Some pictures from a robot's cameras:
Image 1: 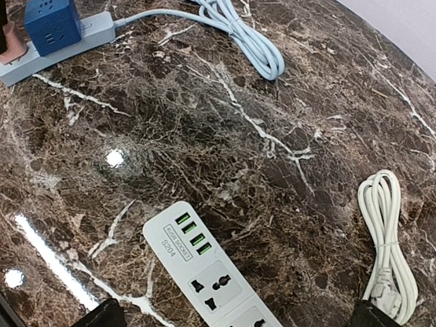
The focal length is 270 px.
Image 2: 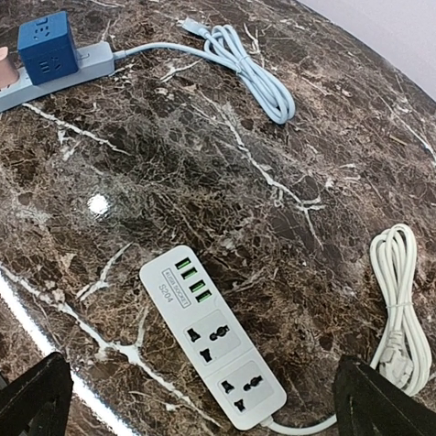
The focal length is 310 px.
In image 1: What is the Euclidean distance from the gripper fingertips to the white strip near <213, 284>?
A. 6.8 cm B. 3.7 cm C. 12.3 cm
C
